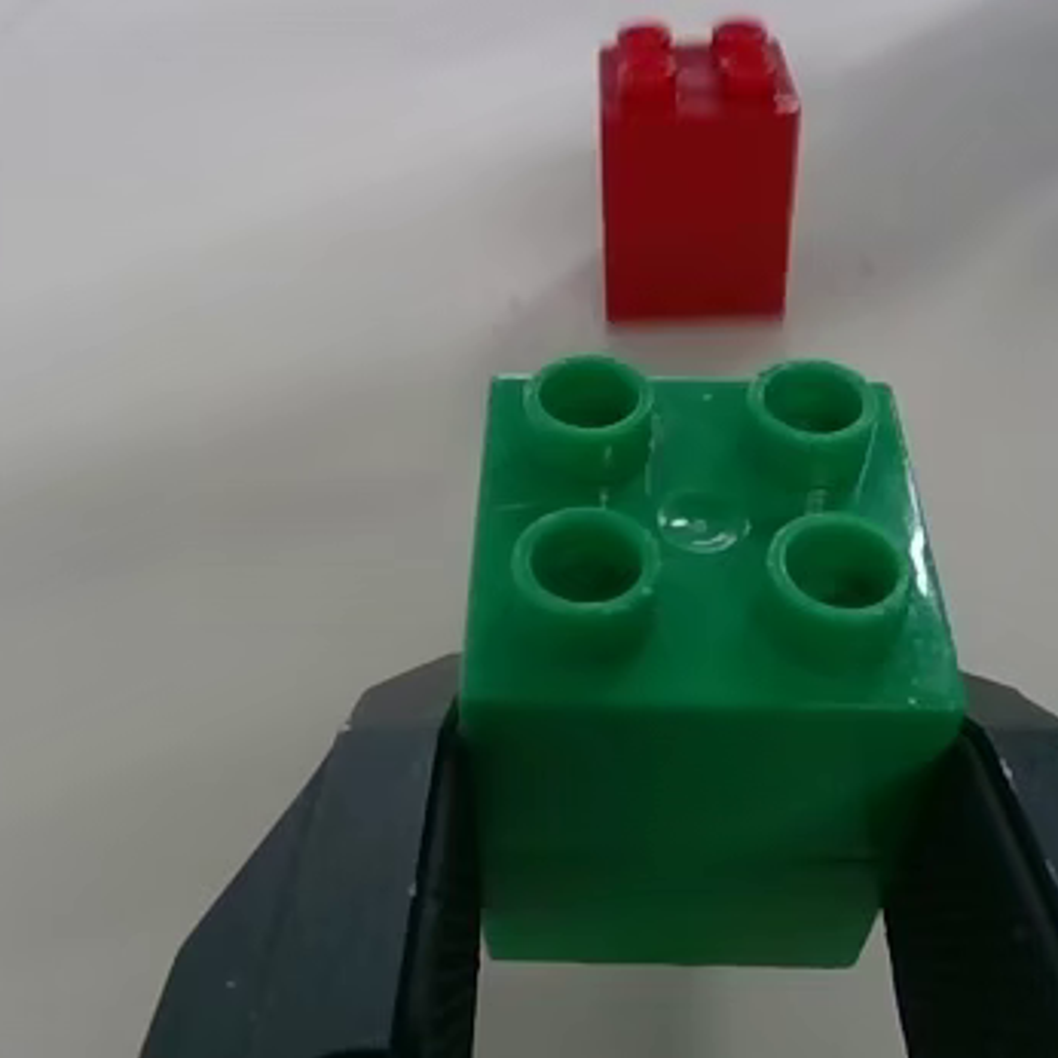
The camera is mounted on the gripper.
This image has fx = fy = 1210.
**Question:** Compared with the red cube @ (695,163), is the green cube @ (707,683) closer to the camera or farther from it?
**Answer:** closer

**Question:** Is the red cube @ (695,163) wider than 6.9 cm across? Return a boolean.
**Answer:** false

**Question:** Without touching the camera, which way should the red cube @ (695,163) be moved sideways so that it's centred horizontally in the frame?
**Answer:** left

**Question:** Does the green cube @ (707,683) have to move left or right to be centred horizontally in the picture?
**Answer:** left

